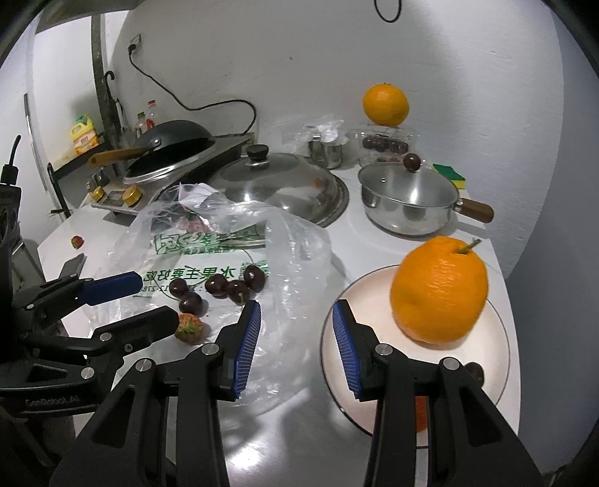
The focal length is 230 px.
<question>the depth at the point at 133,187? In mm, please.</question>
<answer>345 mm</answer>
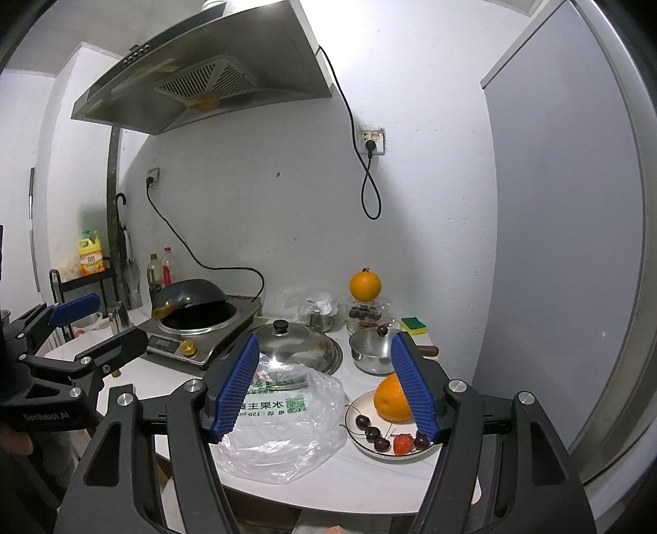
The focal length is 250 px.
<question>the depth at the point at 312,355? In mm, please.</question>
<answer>615 mm</answer>
